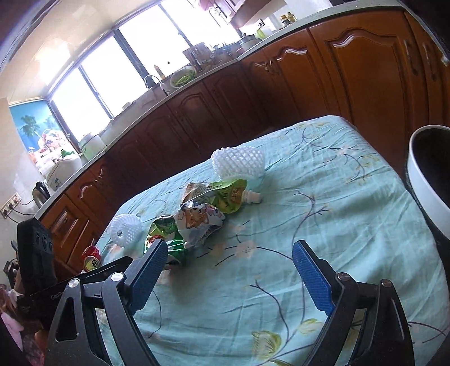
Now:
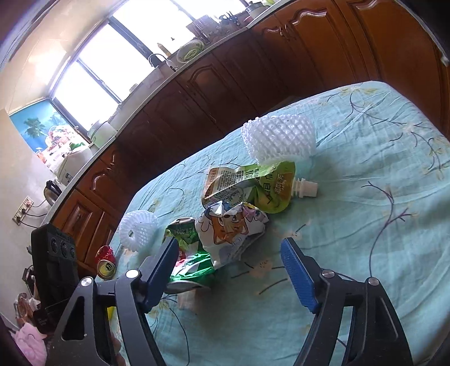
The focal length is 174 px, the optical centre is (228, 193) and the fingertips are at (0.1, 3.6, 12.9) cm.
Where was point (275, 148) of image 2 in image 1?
[232, 169]
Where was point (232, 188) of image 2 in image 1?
[202, 197]
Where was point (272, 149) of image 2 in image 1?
[230, 170]
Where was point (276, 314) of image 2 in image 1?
[226, 279]
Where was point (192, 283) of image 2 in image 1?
[169, 256]
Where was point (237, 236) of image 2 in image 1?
[201, 224]
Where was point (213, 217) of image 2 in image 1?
[186, 210]
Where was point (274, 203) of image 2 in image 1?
[230, 207]
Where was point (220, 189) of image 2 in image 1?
[193, 197]
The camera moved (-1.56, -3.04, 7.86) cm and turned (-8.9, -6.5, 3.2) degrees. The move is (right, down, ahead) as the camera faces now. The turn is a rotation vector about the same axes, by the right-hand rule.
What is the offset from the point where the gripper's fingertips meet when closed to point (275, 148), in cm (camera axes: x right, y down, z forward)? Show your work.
In image 1: (232, 169)
Lens distortion: too large to triangulate
Estimated depth ~ 16.0 cm
Right of the camera ~ 4.6 cm
Down from the camera ~ -4.4 cm
From the fingertips = (right, down, depth) - fingertips = (4.6, -4.4, 16.0) - (0.1, 3.6, 12.9) = (4.5, -8.0, 3.1) cm
Between the fingers? no
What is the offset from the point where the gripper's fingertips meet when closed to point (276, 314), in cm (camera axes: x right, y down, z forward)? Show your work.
In image 1: (226, 279)
Lens distortion: too large to triangulate
Estimated depth ~ 11.0 cm
Right of the camera ~ 3.8 cm
Down from the camera ~ 9.7 cm
From the fingertips = (right, down, depth) - fingertips = (3.8, 9.7, 11.0) - (0.1, 3.6, 12.9) = (3.7, 6.1, -1.9) cm
Between the fingers? no
